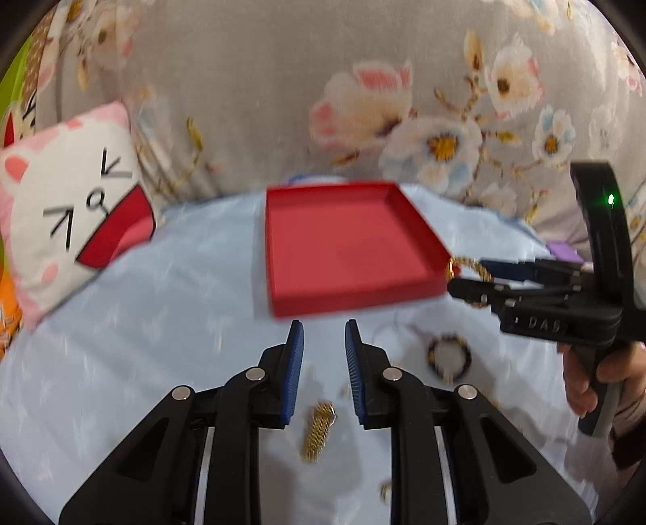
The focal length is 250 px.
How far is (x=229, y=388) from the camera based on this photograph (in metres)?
0.066

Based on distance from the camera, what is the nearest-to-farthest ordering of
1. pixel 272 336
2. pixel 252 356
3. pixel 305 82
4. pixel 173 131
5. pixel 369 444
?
pixel 369 444
pixel 252 356
pixel 272 336
pixel 305 82
pixel 173 131

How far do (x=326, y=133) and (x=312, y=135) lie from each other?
25mm

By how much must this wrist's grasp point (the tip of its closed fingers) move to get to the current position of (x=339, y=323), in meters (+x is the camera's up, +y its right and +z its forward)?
(-0.036, 0.020, 0.153)

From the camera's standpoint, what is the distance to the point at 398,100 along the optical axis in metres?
0.347

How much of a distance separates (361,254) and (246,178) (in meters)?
0.276

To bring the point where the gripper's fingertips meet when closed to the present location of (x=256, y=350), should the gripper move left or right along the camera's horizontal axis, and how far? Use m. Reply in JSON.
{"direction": "left", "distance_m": 0.070}

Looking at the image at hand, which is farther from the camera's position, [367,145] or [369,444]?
[367,145]

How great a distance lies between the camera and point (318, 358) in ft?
0.802

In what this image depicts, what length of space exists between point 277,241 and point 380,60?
34.7 centimetres

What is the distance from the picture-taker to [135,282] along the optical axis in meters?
0.299

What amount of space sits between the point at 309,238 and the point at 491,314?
306 millimetres

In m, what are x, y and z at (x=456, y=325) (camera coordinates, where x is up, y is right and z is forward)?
(-0.082, 0.175, 0.285)

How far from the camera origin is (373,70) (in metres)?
0.307

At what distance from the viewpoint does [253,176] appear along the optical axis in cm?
45.8

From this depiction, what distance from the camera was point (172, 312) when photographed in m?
0.269

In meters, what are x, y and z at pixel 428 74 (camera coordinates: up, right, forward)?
(0.317, 0.178, 0.302)

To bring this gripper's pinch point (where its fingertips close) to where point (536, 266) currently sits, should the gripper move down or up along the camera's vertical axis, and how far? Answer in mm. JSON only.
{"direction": "up", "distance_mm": 31}

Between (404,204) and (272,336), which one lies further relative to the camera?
(404,204)

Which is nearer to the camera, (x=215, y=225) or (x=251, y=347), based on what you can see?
(x=251, y=347)

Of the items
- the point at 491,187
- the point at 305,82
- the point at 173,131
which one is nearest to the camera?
the point at 305,82

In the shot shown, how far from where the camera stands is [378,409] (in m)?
0.064

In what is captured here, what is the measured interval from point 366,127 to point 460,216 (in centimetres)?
25.5

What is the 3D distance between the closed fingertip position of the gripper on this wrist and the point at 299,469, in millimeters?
137

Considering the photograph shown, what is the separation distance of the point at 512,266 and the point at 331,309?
19.9 cm

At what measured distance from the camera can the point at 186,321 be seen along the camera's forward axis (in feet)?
0.858

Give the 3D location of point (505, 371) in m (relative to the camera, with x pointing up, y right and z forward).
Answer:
(-0.133, 0.222, 0.221)
